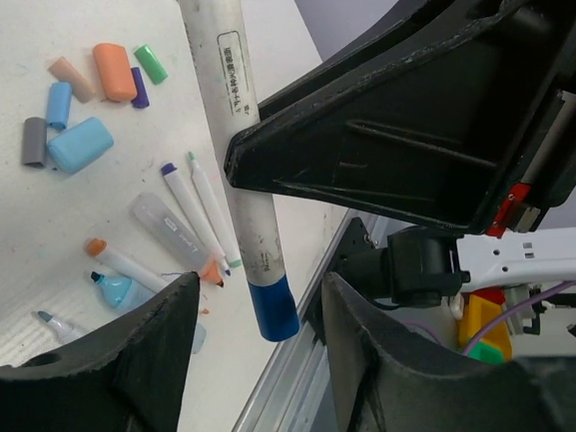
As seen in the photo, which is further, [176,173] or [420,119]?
[176,173]

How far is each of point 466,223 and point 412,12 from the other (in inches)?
2.77

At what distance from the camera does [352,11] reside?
598mm

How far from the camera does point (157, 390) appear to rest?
87mm

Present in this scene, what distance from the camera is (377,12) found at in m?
0.58

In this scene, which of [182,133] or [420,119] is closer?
[420,119]

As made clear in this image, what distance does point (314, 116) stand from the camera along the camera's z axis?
0.352 feet

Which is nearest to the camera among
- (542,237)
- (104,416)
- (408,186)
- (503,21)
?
(104,416)

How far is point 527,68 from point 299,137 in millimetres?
66

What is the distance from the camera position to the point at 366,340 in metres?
0.08

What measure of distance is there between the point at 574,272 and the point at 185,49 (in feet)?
1.43

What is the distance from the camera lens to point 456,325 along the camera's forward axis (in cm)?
86.3

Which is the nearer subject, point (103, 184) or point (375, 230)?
point (103, 184)

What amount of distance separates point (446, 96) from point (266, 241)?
0.231ft

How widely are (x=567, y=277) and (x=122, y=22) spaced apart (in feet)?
1.55

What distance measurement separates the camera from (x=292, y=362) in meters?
0.40

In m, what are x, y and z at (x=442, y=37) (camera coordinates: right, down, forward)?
(0.041, -0.047, 0.102)

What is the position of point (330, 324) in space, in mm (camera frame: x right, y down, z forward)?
(13, 33, 120)

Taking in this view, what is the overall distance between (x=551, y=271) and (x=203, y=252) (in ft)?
1.10

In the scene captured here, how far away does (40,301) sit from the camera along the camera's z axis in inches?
9.05

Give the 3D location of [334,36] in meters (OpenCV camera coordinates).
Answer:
(0.076, -0.292, 0.628)

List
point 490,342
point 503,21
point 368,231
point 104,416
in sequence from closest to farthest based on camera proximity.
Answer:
point 104,416, point 503,21, point 368,231, point 490,342

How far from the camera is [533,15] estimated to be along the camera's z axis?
0.10 metres
